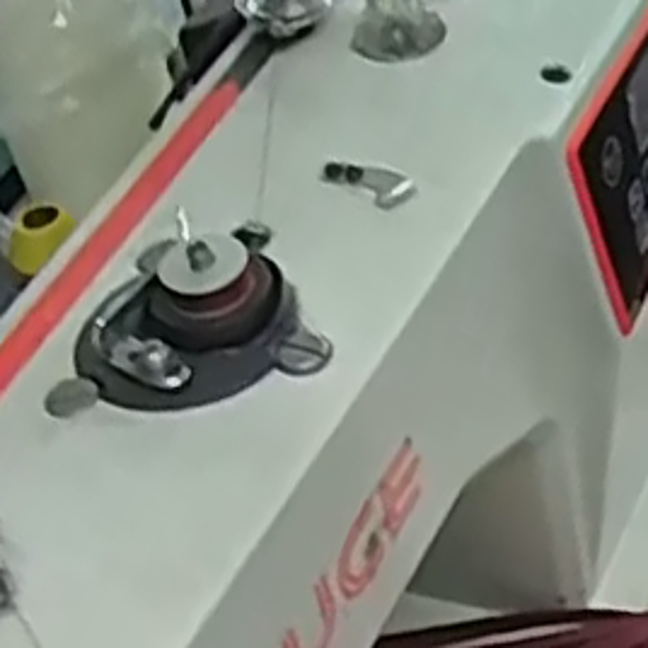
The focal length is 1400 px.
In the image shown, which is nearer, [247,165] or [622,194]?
[247,165]

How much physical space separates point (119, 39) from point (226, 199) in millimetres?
274

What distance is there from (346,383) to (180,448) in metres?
0.039

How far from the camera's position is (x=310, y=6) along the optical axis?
418 millimetres

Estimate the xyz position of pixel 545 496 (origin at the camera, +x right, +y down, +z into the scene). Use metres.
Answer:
(0.074, 0.058, 0.466)

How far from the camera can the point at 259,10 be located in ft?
1.378

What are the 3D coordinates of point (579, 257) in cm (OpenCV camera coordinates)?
(7.4, -1.9, 40.5)

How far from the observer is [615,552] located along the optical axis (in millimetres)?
519

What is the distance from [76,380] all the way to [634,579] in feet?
0.870

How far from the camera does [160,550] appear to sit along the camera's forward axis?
285mm

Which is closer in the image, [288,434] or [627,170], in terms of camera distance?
[288,434]

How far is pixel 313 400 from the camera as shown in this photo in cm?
31.2

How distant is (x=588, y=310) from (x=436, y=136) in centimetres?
7.9

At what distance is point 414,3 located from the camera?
410mm

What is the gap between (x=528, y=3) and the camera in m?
0.419

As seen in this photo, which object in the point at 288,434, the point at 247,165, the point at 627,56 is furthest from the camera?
the point at 627,56

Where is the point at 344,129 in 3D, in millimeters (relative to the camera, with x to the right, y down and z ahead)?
(6, -53, 381)

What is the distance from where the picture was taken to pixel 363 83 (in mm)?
397

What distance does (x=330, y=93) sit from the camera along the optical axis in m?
0.395

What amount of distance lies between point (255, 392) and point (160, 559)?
0.049 m

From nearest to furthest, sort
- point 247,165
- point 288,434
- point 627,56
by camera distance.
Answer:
point 288,434 < point 247,165 < point 627,56

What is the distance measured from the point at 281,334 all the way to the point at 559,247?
0.367ft
